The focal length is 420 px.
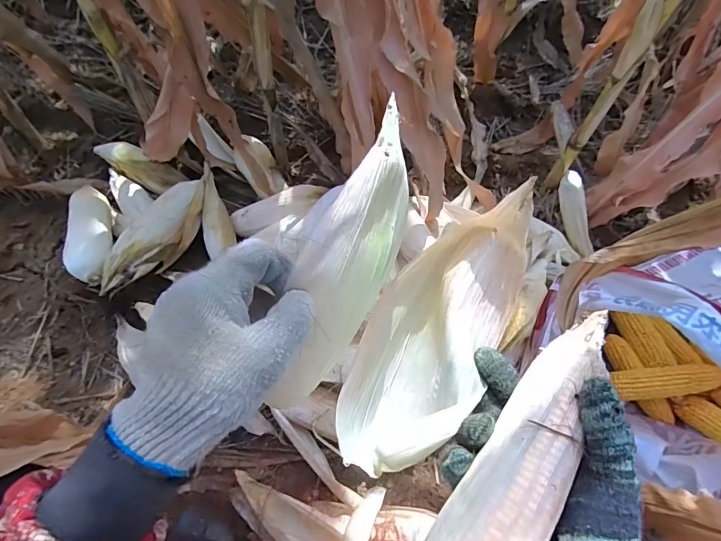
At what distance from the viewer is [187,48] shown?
67.0 centimetres

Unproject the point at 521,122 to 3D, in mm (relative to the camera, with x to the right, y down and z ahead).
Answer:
(460, -422, 1188)

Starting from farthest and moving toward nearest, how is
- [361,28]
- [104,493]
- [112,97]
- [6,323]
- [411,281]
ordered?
[112,97] → [6,323] → [361,28] → [411,281] → [104,493]

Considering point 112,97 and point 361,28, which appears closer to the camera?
point 361,28

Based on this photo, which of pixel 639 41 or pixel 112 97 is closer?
pixel 639 41

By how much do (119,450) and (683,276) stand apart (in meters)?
0.972

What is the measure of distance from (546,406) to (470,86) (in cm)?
116.9

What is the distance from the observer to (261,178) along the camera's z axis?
0.872 metres

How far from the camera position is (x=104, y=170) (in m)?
1.001

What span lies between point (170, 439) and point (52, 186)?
96.3 cm

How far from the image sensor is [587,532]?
9.07 inches

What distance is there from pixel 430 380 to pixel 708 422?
694mm

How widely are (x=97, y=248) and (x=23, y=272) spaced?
0.188 meters

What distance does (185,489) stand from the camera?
55.3 centimetres

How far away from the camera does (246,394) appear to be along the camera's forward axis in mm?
223

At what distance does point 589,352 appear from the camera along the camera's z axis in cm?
27.1

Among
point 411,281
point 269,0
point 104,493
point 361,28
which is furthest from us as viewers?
point 269,0

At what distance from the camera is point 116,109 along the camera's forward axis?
3.457 feet

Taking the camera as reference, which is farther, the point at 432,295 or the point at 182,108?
the point at 182,108

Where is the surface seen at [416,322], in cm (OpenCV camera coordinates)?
(4.8, 4.5, 35.9)

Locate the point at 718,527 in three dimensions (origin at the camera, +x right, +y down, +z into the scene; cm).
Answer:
(38.3, 27.5, 44.4)

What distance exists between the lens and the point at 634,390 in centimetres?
74.0

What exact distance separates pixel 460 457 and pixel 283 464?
0.494 metres
